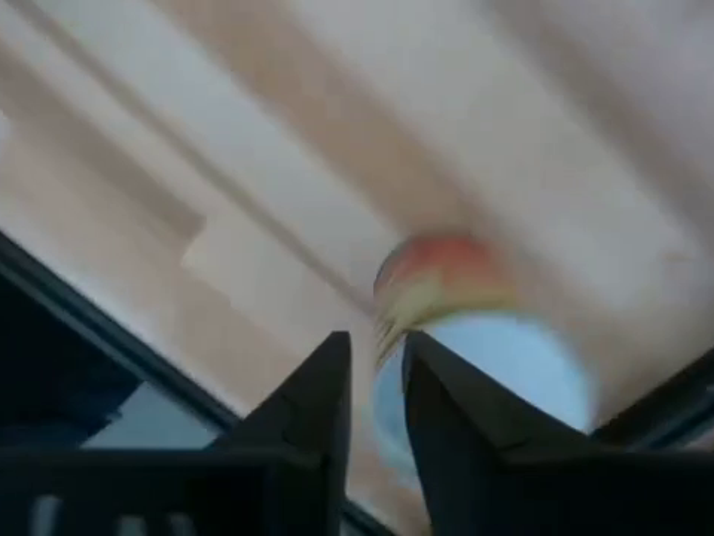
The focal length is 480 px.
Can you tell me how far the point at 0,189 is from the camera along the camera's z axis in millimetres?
225

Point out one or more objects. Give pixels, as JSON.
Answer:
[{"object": "orange label", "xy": [448, 265]}]

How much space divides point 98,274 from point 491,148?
7.64 inches

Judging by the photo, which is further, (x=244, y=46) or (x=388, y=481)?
(x=388, y=481)

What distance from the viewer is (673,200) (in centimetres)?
20.3

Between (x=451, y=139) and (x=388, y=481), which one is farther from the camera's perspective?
(x=388, y=481)

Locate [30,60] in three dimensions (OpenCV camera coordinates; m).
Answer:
(-0.145, -0.092, 0.206)

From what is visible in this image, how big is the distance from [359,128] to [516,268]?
92 mm

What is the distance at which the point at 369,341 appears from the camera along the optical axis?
23.3 centimetres

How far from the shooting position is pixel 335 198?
214 millimetres

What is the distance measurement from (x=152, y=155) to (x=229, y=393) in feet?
0.408

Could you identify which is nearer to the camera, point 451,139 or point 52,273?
point 451,139

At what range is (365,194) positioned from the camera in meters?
0.212

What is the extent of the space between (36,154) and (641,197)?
10.58 inches

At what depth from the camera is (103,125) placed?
21.2 cm

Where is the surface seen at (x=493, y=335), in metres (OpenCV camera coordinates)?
(0.043, 0.022, 0.157)

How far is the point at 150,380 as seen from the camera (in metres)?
0.230

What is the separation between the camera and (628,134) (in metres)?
0.197
